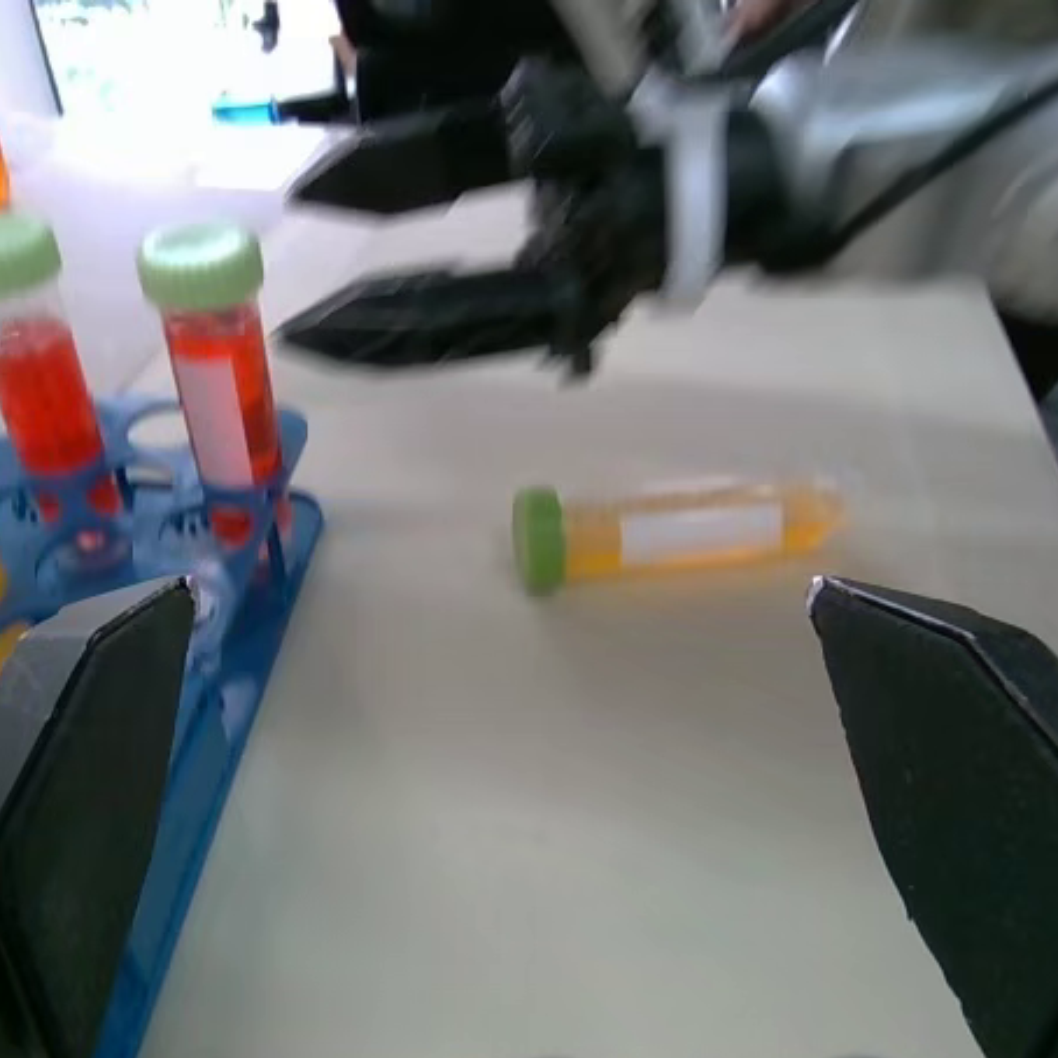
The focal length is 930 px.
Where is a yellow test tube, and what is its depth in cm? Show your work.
Position in the image: (723, 523)
Edges: (516, 541), (837, 528)
Size in pixels = √((837 - 516)² + (541 - 528)²) = 321 px
Physical size ≈ 11.6 cm
Depth = focal length × physical size / size in pixels = 930 × 11.6 / 321 = 33.6 cm
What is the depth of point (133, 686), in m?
0.084
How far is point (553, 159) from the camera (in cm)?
24.5
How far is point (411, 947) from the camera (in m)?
0.232
